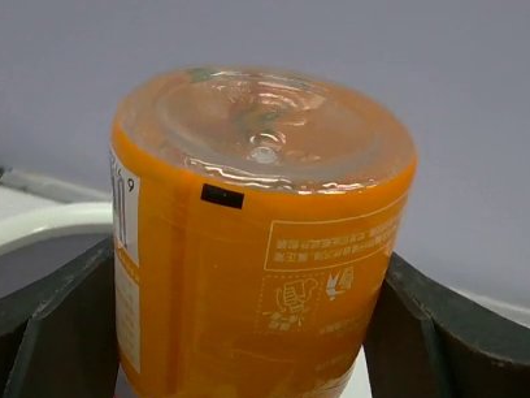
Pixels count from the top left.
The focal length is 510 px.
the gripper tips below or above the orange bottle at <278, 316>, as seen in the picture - above
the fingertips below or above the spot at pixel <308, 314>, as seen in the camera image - above
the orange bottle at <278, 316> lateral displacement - 0.008 meters right
